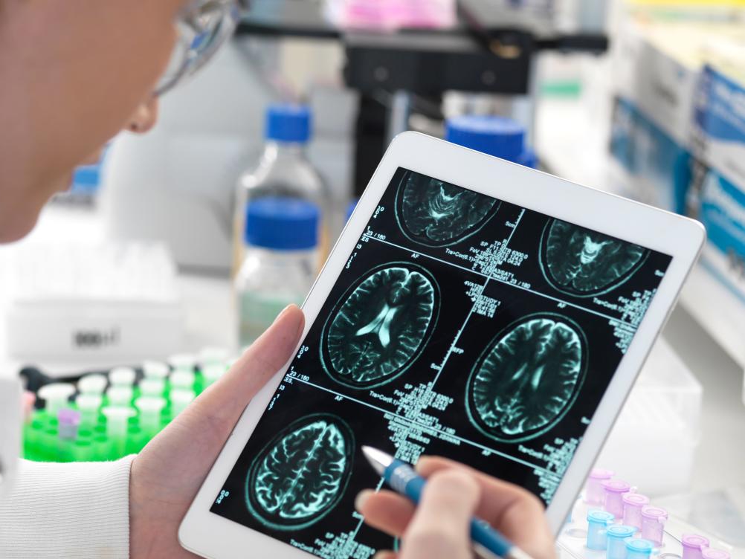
Operator: Determine whether the tablet located at x=442, y=358 is wider than 8.4 centimetres. Answer yes or no.
Robot: yes
Operator: how long is the thing, the white storage box located at x=92, y=303
Robot: about 13.3 centimetres
Operator: What is the real-world size of the blue-capped bottle located at x=282, y=174 at its longest?
Robot: about 15.3 centimetres
Operator: How far into the scene is the shirt cuff located at x=69, y=533, counting from the camera?
Robot: about 93.6 centimetres
Operator: So how far is the blue-capped bottle located at x=282, y=174 from the shirt cuff located at x=69, y=533?
Robot: about 54.6 centimetres
Operator: Give me the depth of the blue-capped bottle located at x=282, y=174.
Robot: about 140.4 centimetres
